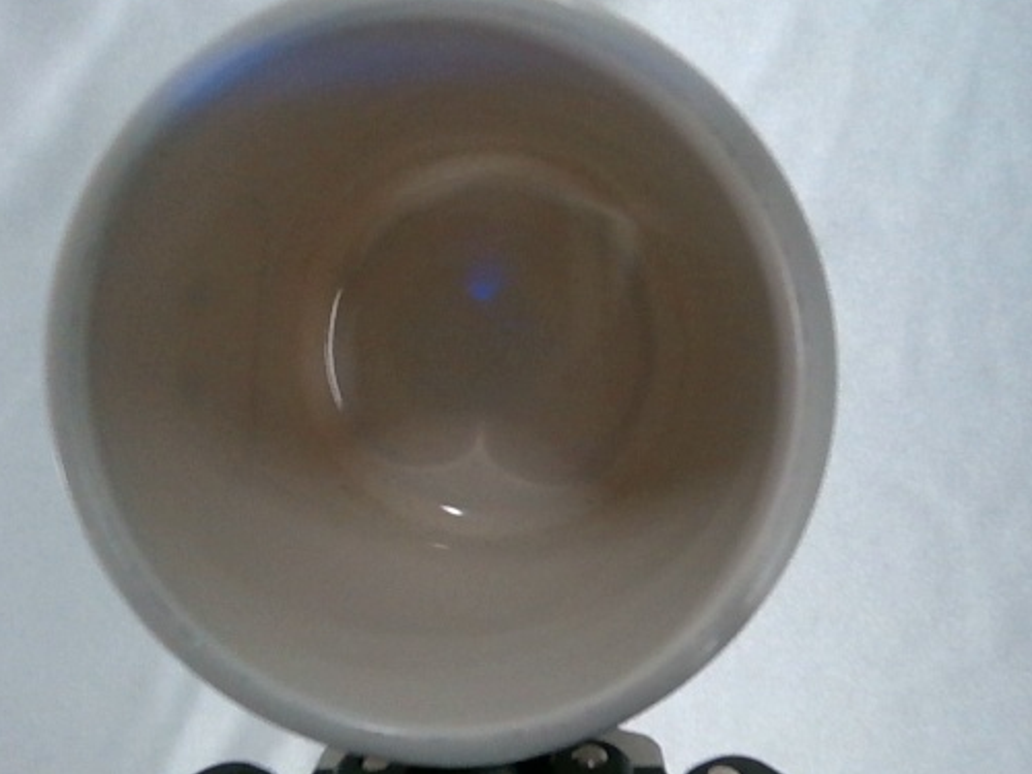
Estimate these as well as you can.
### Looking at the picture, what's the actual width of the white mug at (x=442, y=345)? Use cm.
11.0 centimetres

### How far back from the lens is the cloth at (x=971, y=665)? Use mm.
251 millimetres

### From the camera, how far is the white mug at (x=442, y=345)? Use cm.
17.8 centimetres

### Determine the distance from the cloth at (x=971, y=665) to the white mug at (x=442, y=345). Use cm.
19.8 centimetres

